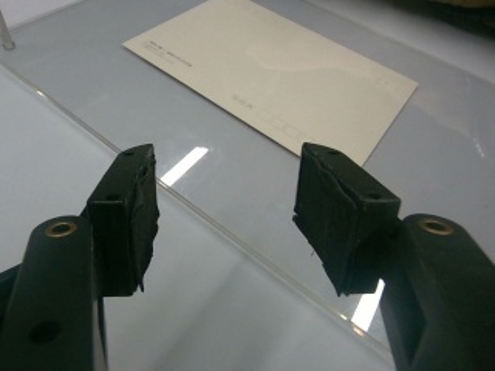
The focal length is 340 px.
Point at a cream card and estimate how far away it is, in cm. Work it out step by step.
Position in the image: (273, 70)
Endpoints: (162, 23), (384, 131)
Span in the image = sqrt((384 - 162)**2 + (131 - 23)**2) = 247 px
Real span ~ 18.7 cm
Distance from the camera = focal length * real span / span in the image = 340 * 18.7 / 247 = 25.7 cm
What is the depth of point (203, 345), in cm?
13.3
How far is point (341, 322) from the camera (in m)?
0.14
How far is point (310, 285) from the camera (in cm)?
15.3
